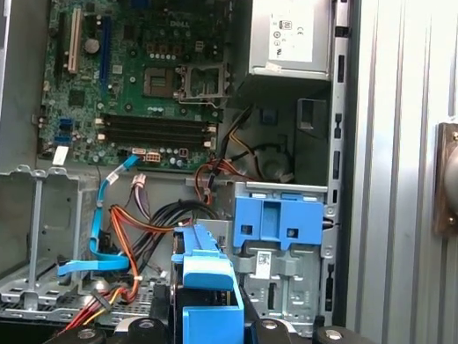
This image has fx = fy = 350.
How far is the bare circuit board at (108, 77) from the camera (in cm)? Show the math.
Physical size: about 24.4 cm
Endpoints: (45, 70), (224, 90)
Apparent size = sqrt((224 - 45)^2 + (90 - 70)^2) = 180 px
Distance = focal length * physical size / apparent size = 350 * 24.4 / 180 = 47.4 cm
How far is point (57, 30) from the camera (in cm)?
47.3
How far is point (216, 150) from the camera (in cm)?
47.9
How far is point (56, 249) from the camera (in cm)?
47.8
